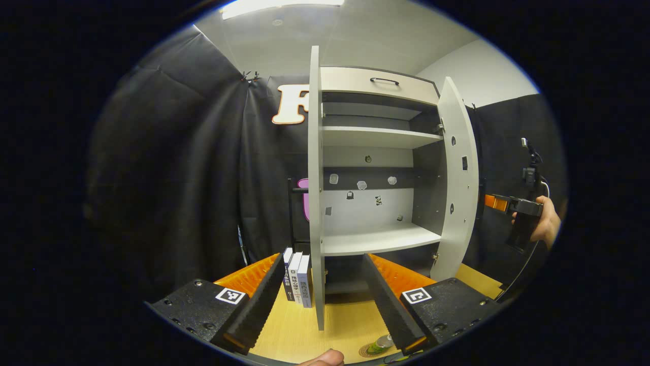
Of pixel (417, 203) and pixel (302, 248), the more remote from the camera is pixel (302, 248).
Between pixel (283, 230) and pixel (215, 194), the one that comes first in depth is pixel (215, 194).
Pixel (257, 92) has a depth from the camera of 31.3 inches.
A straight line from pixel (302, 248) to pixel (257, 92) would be 43.6 inches long.
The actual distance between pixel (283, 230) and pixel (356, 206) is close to 16.7 inches.
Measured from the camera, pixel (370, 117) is 28.4 inches away.
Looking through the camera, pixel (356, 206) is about 28.9 inches away.
